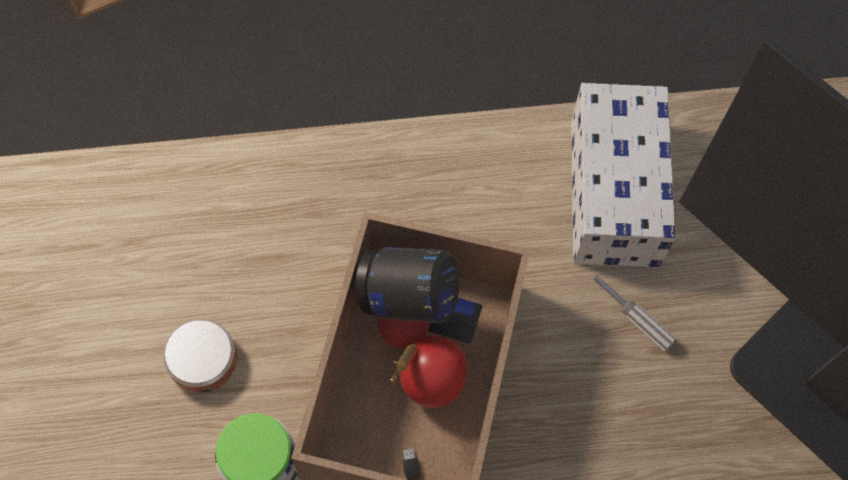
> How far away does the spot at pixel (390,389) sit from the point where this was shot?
approximately 1.32 m
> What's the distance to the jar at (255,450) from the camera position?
approximately 1.17 m
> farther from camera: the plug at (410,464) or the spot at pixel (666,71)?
the spot at pixel (666,71)
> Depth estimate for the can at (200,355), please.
approximately 1.30 m
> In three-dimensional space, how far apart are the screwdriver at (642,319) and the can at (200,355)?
approximately 0.54 m
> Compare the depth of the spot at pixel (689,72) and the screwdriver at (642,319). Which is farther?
the spot at pixel (689,72)
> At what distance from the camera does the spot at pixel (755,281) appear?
approximately 1.38 m
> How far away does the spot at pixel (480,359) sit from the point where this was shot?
approximately 1.33 m
